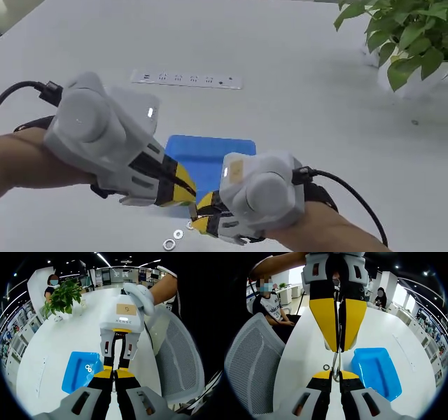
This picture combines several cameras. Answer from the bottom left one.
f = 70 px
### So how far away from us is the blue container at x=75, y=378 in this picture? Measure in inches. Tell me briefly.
The blue container at x=75, y=378 is at a depth of 9.0 inches.

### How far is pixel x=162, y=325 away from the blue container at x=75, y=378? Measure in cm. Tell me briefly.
A straight line from pixel x=162, y=325 to the blue container at x=75, y=378 would be 46.4 centimetres long.

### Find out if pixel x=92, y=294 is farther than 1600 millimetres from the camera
Nope.

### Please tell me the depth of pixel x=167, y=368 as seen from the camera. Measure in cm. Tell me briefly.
From where the picture was taken, pixel x=167, y=368 is about 21.9 centimetres away.

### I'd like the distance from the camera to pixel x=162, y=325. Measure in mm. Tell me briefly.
From the lens, pixel x=162, y=325 is about 314 millimetres away.

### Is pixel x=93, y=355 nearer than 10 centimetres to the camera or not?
Nope.

